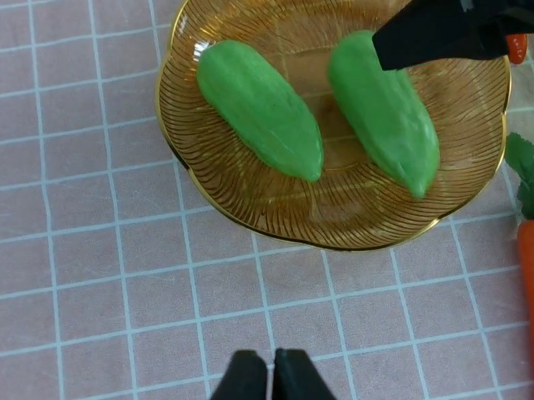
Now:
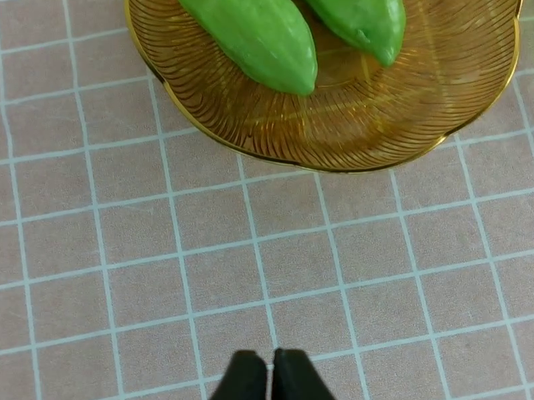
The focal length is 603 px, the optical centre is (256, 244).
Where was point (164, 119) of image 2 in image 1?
[187, 198]
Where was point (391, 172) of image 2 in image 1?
[391, 249]
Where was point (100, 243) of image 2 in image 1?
[126, 309]
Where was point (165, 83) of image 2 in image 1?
[188, 167]
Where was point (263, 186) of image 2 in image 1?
[274, 259]
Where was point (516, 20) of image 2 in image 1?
[504, 115]
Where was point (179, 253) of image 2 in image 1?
[196, 319]
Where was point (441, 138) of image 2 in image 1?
[436, 220]
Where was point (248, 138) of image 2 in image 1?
[261, 216]
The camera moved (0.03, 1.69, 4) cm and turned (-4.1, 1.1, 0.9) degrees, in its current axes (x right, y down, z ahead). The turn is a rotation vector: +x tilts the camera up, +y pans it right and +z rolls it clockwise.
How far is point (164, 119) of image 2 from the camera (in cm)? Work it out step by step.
Same point in image 1: (187, 198)
Lens distortion: small
With the camera's turn undone = (187, 198) rotated by (4.1, -1.1, -0.9) degrees = (174, 155)
Parallax in y = 155 − 119 = 36 px
Pixels from centre = 155 − 244 = -89 px
Depth = (focal length × move down − pixels from centre × move ahead) ÷ parallax = (603 × 1.69 − (-89) × 4) ÷ 36 = (1019.07 − (-356)) ÷ 36 = 1375.07 ÷ 36 = 38.2 cm
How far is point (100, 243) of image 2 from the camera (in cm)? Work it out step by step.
Same point in image 1: (126, 309)
Lens distortion: small
With the camera's turn undone = (126, 309) rotated by (4.1, -1.1, -0.9) degrees = (115, 268)
Parallax in y = 268 − 243 = 25 px
Pixels from centre = 268 − 244 = 24 px
Depth = (focal length × move down − pixels from centre × move ahead) ÷ parallax = (603 × 1.69 − 24 × 4) ÷ 25 = (1019.07 − 96) ÷ 25 = 923.07 ÷ 25 = 36.9 cm
